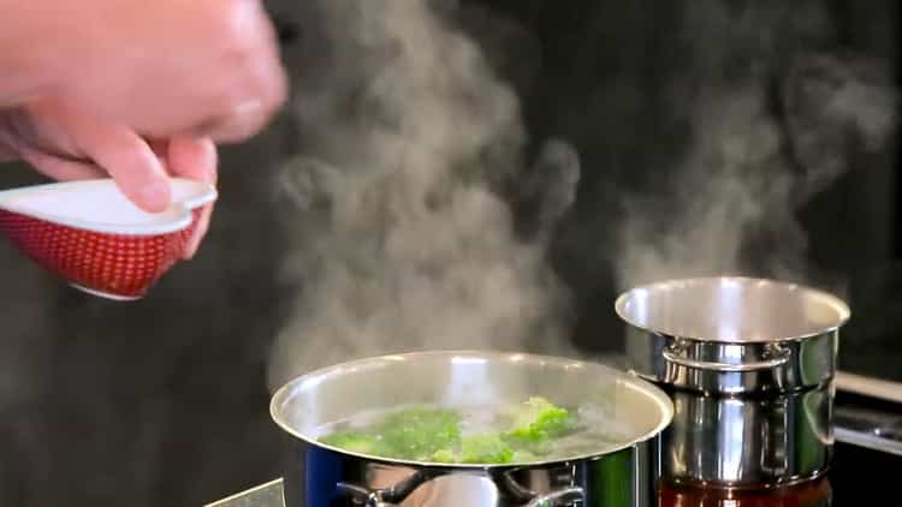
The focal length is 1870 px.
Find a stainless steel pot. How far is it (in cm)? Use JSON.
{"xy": [739, 375], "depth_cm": 110.3}
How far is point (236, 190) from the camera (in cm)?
115.2
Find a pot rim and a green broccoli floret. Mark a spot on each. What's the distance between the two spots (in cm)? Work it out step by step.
Pot rim: at (562, 361), depth ≈ 108.7 cm
Green broccoli floret: at (420, 433), depth ≈ 104.1 cm
Difference across the image ≈ 9.0 cm
Depth difference = 108.7 − 104.1 = 4.6 cm
Total distance = √(difference across the image² + depth difference²) = √(9.0² + 4.6²) = 10.1 cm
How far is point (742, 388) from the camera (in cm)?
110.5
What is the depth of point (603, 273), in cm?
145.8
